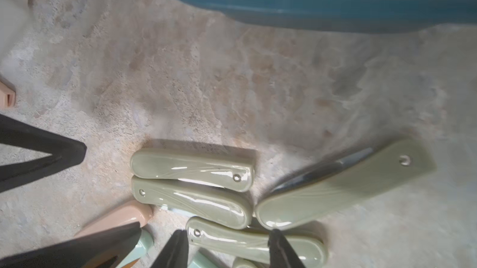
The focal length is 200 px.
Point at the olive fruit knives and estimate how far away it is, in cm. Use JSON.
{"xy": [190, 172], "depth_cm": 15.6}
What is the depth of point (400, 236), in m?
0.122
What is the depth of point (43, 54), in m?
0.195
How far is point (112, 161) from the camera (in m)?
0.187
